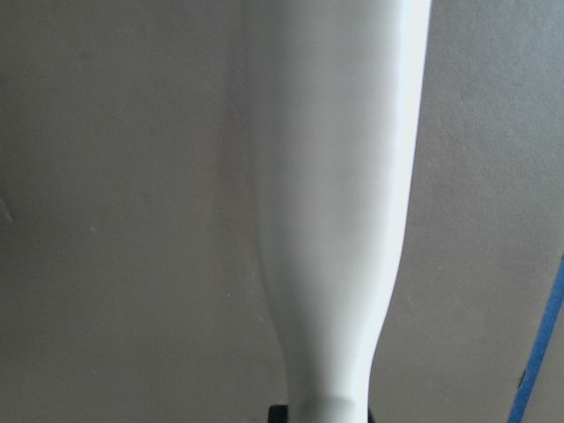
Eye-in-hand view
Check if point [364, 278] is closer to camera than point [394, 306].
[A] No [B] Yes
B
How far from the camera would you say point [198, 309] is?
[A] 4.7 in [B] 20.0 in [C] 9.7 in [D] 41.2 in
C
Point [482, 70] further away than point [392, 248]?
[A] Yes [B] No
A
